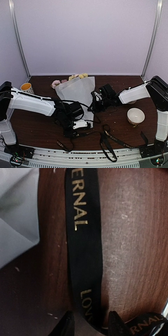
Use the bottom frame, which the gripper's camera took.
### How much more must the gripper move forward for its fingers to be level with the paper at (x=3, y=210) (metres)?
Approximately 0.017 metres.

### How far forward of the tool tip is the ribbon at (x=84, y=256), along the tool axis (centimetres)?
Something like 1.6 centimetres.

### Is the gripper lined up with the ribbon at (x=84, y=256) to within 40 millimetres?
nope

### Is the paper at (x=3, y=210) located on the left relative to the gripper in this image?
yep

